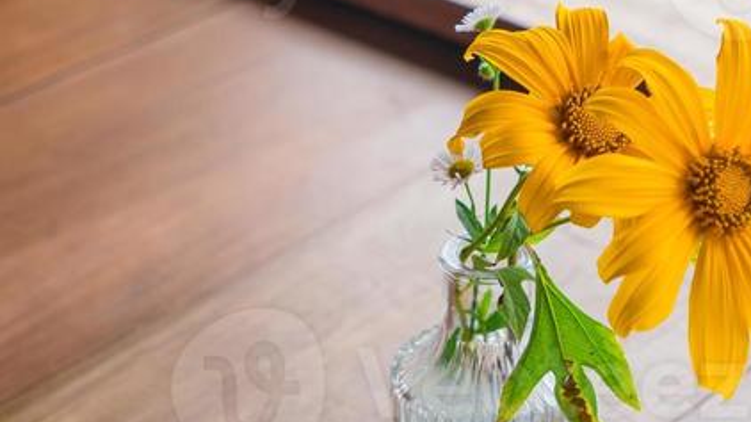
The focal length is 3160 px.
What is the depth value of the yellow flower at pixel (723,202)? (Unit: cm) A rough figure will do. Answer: In camera coordinates, the yellow flower at pixel (723,202) has a depth of 85 cm.
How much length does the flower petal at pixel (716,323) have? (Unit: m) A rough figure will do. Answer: In real life, the flower petal at pixel (716,323) is about 0.04 m long.
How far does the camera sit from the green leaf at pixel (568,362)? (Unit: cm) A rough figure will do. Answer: The distance from the camera to the green leaf at pixel (568,362) is 87 cm.
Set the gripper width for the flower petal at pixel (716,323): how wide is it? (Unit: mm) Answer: To fit around the flower petal at pixel (716,323), the fingers should spread 15 mm.
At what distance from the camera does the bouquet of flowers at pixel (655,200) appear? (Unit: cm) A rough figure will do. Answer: From the lens, the bouquet of flowers at pixel (655,200) is about 84 cm away.
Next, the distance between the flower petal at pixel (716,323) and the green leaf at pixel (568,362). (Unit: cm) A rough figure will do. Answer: As the crow flies, the flower petal at pixel (716,323) to the green leaf at pixel (568,362) is 5 cm.
